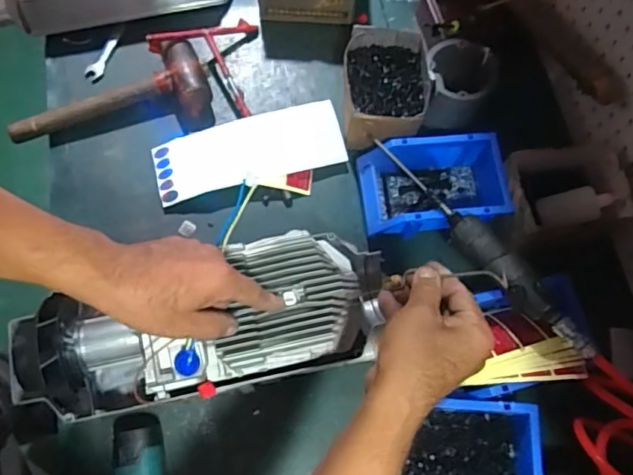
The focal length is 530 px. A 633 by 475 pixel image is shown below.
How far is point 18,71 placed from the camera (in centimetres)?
164.4

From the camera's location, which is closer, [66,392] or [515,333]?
[66,392]

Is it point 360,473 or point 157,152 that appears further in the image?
point 157,152

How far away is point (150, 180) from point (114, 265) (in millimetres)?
362

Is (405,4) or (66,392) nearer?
(66,392)

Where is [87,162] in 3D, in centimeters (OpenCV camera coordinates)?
(-31.6, -10.4, 73.1)

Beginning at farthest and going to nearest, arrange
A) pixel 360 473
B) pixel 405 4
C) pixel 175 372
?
pixel 405 4 → pixel 175 372 → pixel 360 473

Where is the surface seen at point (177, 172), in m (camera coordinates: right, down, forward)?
(-0.190, -0.089, 0.728)

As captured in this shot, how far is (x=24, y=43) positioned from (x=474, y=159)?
1.521 m

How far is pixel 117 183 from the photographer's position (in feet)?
2.371

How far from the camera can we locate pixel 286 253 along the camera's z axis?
0.519m

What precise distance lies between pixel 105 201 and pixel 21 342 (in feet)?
0.821

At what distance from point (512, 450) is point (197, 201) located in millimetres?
493

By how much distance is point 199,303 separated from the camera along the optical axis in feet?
1.387

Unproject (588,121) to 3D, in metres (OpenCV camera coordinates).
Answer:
(0.378, -0.161, 0.737)

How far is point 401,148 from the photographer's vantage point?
2.279ft

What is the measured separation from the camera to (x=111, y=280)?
1.263 ft

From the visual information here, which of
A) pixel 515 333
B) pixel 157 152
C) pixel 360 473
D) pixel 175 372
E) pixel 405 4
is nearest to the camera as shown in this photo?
pixel 360 473

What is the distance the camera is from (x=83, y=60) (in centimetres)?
79.0

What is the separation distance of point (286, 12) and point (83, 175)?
38.6cm

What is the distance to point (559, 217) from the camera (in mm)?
698

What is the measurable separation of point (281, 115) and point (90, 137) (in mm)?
269

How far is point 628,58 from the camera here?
25.79 inches
